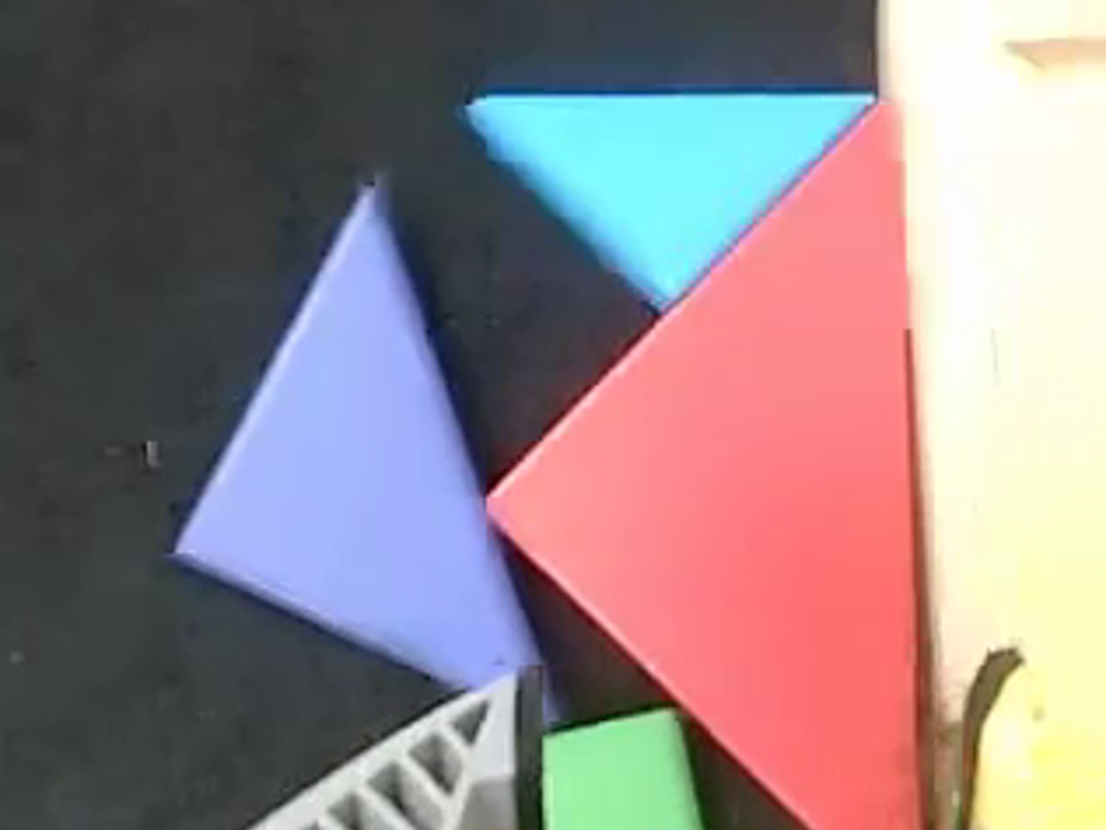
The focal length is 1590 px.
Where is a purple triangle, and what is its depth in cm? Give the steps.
Location: (341, 506)
Opposite edges: (189, 515), (457, 425)
Size in the image = sqrt((457 - 189)^2 + (515 - 425)^2) = 283 px
Actual size ≈ 3.2 cm
Depth = focal length * actual size / size in the image = 1590 * 3.2 / 283 = 18.0 cm
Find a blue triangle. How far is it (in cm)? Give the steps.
Location: (659, 180)
Opposite edges: (670, 96), (673, 299)
Size in the image = sqrt((673 - 670)^2 + (299 - 96)^2) = 203 px
Actual size ≈ 2.4 cm
Depth = focal length * actual size / size in the image = 1590 * 2.4 / 203 = 18.8 cm
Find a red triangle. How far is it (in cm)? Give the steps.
Location: (719, 499)
Opposite edges: (506, 529), (912, 515)
Size in the image = sqrt((912 - 506)^2 + (529 - 515)^2) = 406 px
Actual size ≈ 4.6 cm
Depth = focal length * actual size / size in the image = 1590 * 4.6 / 406 = 18.0 cm
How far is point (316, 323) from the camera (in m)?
0.18
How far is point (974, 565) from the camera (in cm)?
17.9
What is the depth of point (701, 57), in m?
0.19
